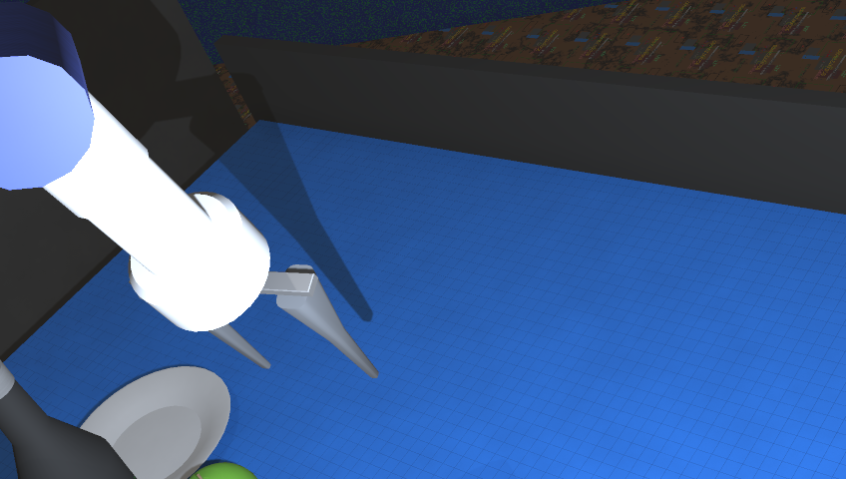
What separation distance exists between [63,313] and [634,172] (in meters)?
0.70

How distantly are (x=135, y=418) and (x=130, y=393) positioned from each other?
3.0 centimetres

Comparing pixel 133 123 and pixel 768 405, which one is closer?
pixel 768 405

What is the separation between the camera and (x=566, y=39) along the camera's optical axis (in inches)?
122.88

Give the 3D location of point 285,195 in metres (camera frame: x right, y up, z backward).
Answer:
(-0.168, 0.054, -1.456)

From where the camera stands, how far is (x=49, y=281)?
1.51m

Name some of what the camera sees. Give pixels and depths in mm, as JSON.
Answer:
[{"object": "plate", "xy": [165, 421], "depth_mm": 1204}]

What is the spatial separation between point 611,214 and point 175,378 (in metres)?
0.48

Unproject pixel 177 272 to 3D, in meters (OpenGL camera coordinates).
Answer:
(-0.125, -0.017, -0.604)

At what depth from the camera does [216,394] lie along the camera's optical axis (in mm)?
1188

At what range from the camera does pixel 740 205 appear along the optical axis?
45.29 inches

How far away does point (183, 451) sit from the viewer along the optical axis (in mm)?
1160

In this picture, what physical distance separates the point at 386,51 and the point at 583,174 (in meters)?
0.28

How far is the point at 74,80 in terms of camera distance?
0.48 meters

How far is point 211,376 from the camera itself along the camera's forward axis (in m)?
1.21

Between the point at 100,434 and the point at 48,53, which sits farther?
the point at 100,434

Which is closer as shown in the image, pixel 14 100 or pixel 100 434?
pixel 14 100

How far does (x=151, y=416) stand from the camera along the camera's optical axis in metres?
1.22
